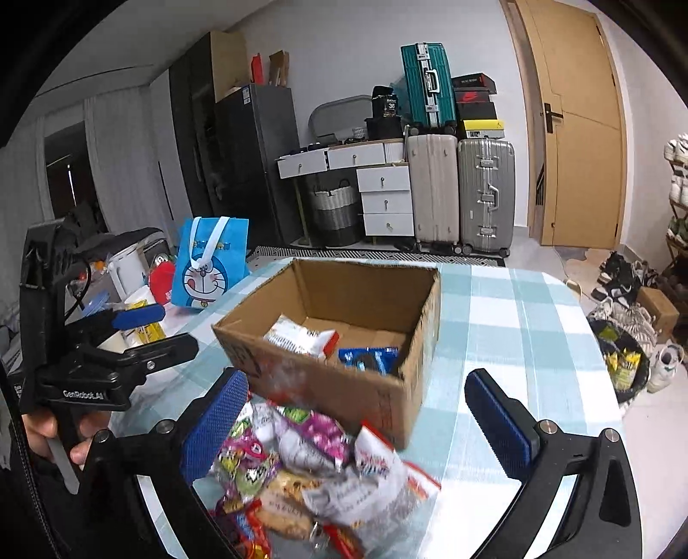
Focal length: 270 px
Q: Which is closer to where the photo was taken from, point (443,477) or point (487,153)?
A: point (443,477)
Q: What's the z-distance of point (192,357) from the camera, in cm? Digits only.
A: 16.1
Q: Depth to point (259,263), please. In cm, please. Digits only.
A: 196.6
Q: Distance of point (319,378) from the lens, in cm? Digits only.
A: 18.7
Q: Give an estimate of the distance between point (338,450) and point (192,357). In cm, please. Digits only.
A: 12.8
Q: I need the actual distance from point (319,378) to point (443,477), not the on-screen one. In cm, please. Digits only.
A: 13.8
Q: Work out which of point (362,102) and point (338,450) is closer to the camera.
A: point (338,450)
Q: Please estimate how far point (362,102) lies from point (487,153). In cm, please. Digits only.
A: 108.8
